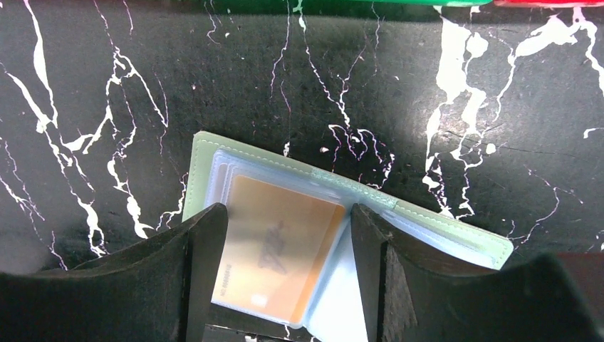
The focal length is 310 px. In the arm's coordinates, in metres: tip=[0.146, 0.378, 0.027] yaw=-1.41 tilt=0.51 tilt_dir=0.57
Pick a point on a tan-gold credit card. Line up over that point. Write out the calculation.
Tan-gold credit card: pixel (283, 222)
Going straight down, the gripper lands at: (287, 209)
Offset right in the picture ≈ -0.001 m
Offset up in the picture ≈ -0.008 m
Picture right, in the arm's axes = (cos(yaw), sin(yaw)) = (cos(-1.41), sin(-1.41)) = (0.160, -0.987)
Picture up, in the arm's axes = (-sin(yaw), cos(yaw)) = (0.987, 0.160)
Move = offset right × picture right + offset up × picture up = -0.001 × (0.160, -0.987) + (-0.008) × (0.987, 0.160) = (-0.008, 0.000) m
New position = tip + move = (0.146, 0.378) + (-0.008, 0.000) = (0.138, 0.378) m
Distance to move = √((-0.008)² + 0.000²) = 0.008 m
Lined up before moving (within 0.02 m)? 0.008 < 0.02, so yes
